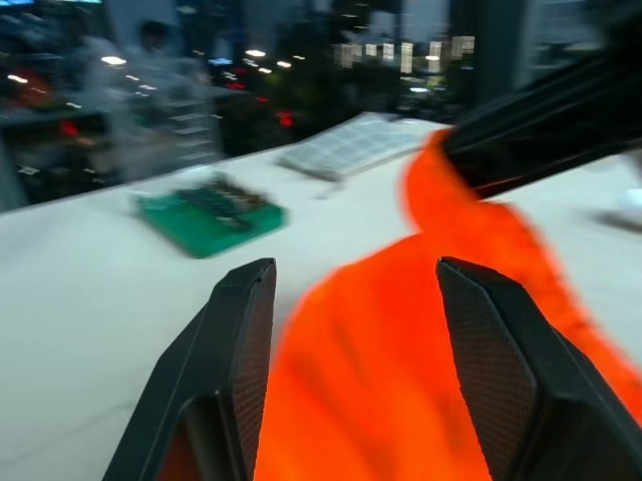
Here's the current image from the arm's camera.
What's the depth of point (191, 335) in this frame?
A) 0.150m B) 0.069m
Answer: B) 0.069m
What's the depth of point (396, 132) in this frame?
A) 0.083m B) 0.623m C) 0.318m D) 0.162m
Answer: B) 0.623m
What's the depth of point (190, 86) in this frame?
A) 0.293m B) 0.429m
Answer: B) 0.429m
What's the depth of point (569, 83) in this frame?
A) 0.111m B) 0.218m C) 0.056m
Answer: A) 0.111m
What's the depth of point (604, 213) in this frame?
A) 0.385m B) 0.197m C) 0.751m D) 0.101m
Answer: A) 0.385m
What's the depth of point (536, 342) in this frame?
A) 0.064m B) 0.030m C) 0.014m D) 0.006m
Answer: A) 0.064m
